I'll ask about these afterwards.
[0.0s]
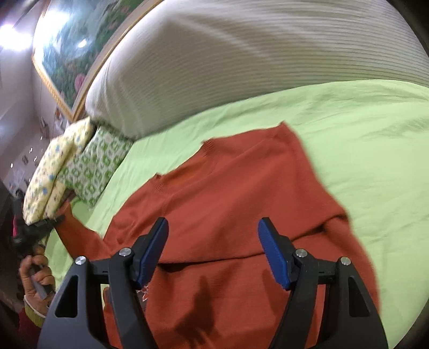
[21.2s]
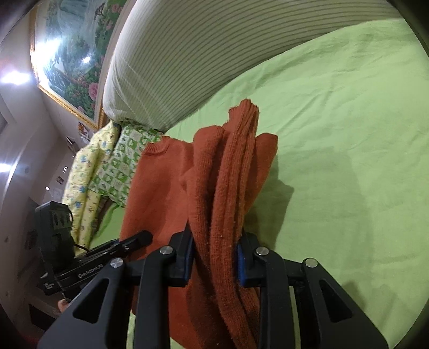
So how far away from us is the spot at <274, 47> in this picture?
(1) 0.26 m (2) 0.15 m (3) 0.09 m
(1)
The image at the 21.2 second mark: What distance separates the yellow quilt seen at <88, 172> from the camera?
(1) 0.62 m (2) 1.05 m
(1)
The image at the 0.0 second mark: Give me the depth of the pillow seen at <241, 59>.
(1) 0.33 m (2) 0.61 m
(1)
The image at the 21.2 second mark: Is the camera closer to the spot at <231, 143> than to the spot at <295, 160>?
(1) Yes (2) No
(1)
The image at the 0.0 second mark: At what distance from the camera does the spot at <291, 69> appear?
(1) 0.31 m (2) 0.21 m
(1)
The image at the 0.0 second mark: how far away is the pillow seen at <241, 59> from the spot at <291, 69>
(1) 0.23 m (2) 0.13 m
(2)
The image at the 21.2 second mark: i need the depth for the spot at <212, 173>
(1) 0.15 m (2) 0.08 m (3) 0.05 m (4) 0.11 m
(4)
